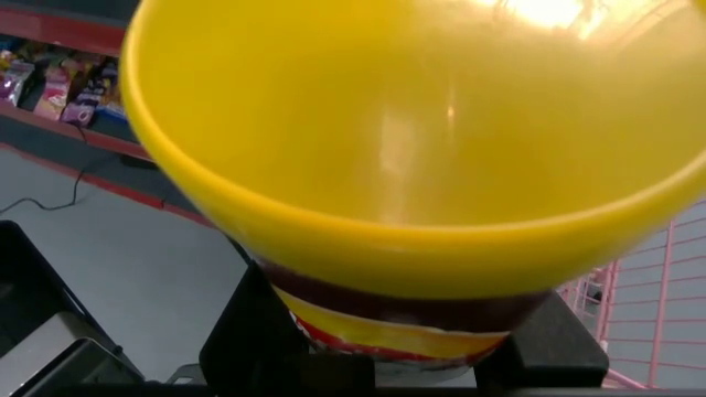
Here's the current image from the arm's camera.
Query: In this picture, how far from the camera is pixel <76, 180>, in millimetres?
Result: Estimated at 1543 millimetres.
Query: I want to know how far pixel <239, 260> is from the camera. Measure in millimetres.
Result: The depth is 1288 millimetres.
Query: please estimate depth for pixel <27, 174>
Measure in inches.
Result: I'd estimate 63.1 inches.
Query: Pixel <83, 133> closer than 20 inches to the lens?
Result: No.
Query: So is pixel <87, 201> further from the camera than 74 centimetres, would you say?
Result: Yes.
